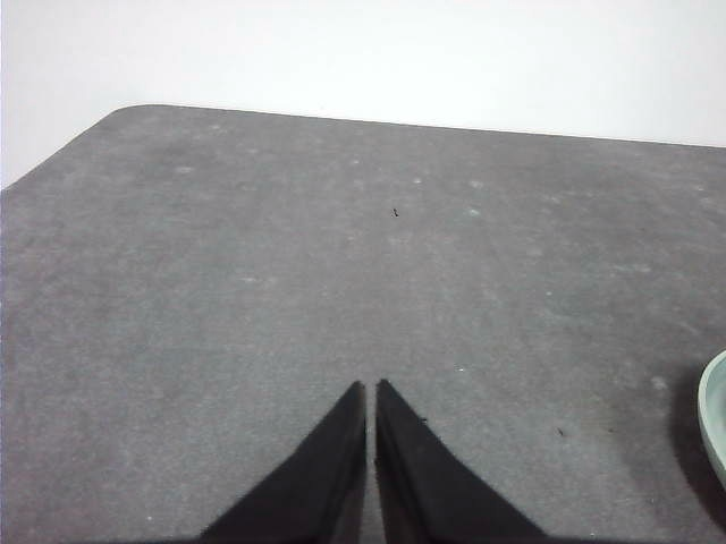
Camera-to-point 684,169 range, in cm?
64.8
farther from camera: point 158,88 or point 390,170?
point 158,88
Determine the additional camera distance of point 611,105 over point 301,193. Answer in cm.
21.5
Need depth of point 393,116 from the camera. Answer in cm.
70.1
